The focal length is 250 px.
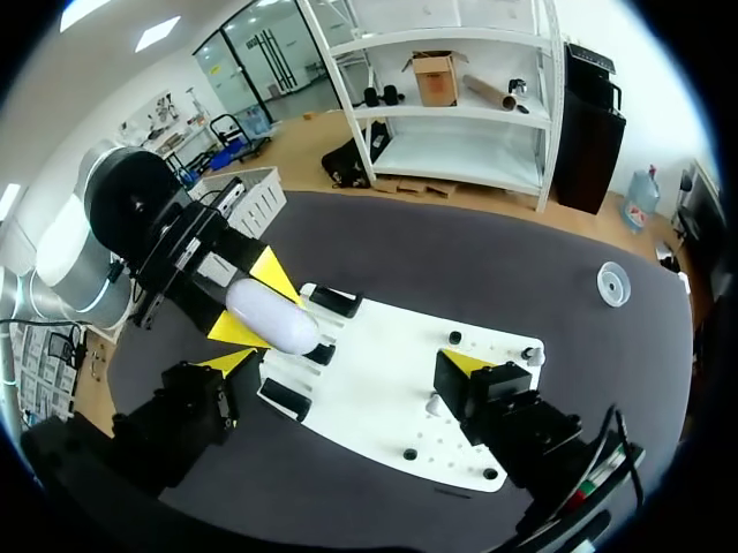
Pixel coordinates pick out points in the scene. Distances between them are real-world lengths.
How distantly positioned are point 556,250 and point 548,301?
0.081 metres

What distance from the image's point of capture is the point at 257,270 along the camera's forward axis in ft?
0.441

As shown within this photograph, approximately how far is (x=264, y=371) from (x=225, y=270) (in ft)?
0.655

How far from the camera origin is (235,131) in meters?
2.619

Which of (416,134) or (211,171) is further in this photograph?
(211,171)

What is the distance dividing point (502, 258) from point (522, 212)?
1.232 metres

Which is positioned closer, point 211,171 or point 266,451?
point 266,451

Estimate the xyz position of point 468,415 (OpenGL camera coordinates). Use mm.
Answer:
(40, -52, -68)

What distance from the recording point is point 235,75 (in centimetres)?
271.7

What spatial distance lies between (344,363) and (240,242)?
16.4cm

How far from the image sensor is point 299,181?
1990 millimetres

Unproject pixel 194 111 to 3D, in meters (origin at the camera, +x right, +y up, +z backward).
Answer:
(-2.755, 2.714, -2.846)

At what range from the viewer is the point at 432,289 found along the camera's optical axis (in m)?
0.268

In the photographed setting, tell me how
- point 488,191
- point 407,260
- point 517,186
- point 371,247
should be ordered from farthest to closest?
point 488,191 > point 517,186 > point 371,247 > point 407,260

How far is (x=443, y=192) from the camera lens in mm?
1376

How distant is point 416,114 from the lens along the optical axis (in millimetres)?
1031

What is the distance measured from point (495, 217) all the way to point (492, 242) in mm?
49

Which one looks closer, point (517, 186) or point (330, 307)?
point (330, 307)

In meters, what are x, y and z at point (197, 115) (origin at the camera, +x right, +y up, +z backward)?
(-2.717, 2.656, -2.943)

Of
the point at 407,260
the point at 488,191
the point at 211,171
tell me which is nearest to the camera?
the point at 407,260

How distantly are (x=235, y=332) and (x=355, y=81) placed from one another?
3.421 m

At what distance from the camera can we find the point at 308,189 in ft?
6.115

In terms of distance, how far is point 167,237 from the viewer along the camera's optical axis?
13.7cm
